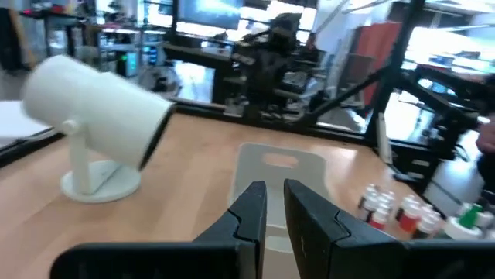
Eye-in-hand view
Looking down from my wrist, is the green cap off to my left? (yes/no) no
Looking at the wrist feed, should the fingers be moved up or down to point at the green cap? down
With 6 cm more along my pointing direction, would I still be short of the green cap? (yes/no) yes
